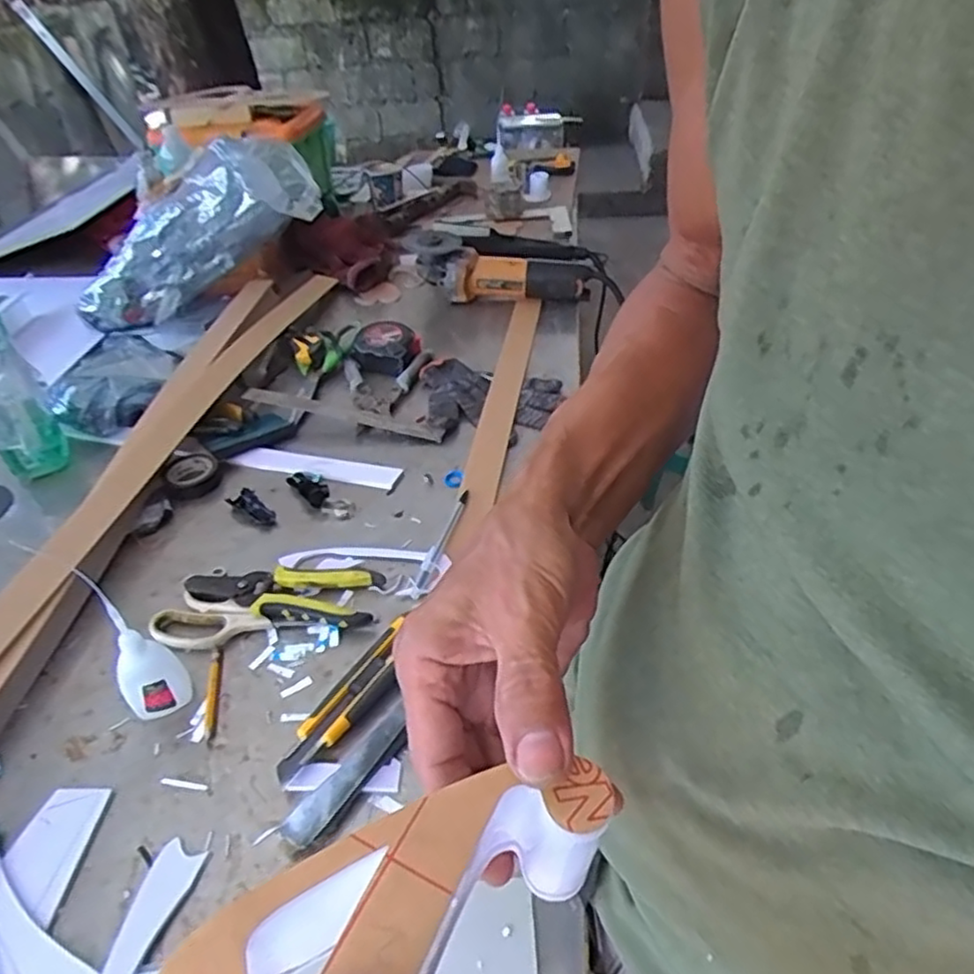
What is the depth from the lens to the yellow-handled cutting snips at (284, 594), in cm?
60.6
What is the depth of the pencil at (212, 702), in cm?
53.8
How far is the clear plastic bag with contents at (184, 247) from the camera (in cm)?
100.0
